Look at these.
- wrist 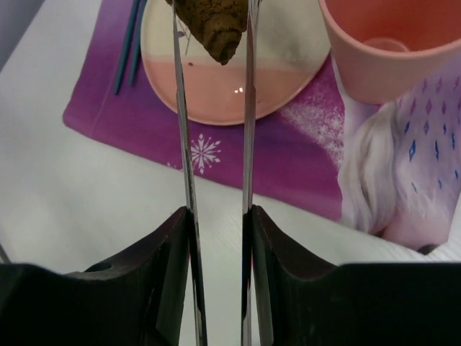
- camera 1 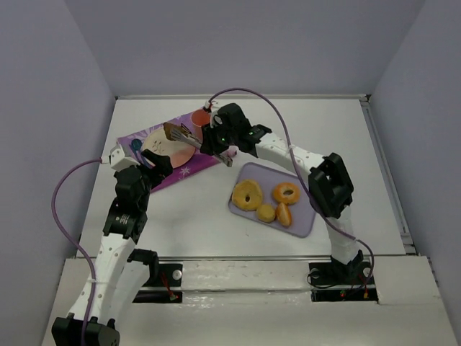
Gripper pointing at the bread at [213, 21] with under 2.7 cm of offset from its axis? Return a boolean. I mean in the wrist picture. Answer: False
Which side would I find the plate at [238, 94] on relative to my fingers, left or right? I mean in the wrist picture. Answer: right
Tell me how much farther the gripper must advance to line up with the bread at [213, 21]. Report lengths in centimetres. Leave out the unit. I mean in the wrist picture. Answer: 9.7
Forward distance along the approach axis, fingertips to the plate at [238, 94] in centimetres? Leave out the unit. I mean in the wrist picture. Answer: 15.8
